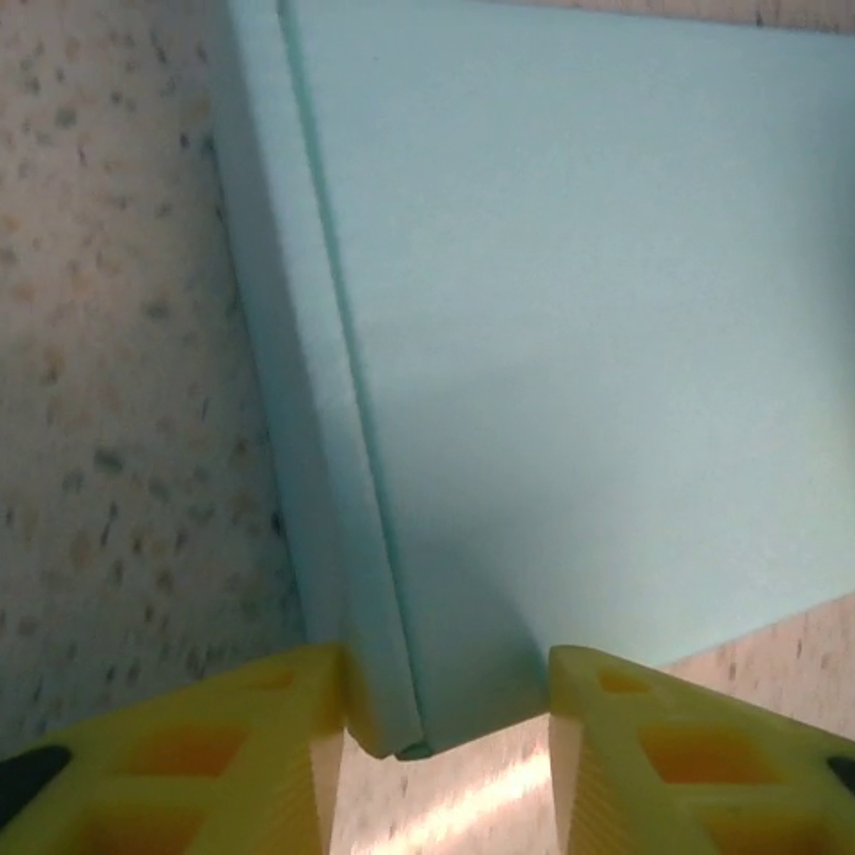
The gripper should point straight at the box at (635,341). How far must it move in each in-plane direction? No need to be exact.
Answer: Right by 0.03 metres; up by 0.04 metres.
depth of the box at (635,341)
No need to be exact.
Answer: About 0.11 metres.
